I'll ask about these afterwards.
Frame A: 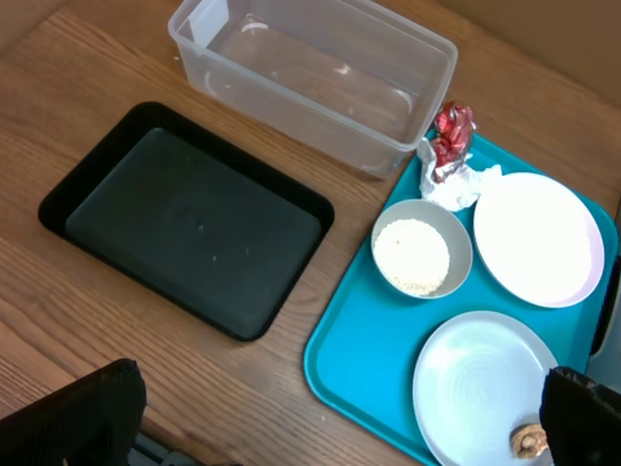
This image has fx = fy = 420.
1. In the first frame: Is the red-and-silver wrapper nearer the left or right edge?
right
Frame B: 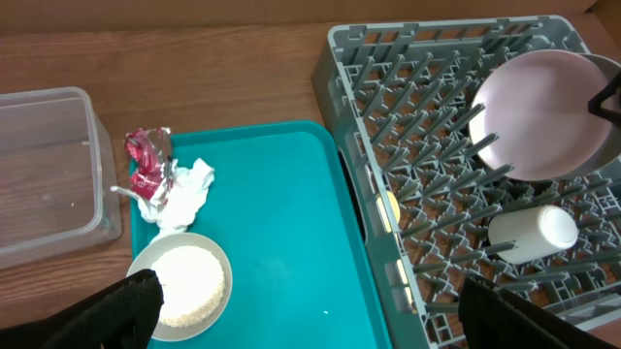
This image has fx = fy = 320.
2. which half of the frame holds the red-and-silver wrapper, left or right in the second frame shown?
left
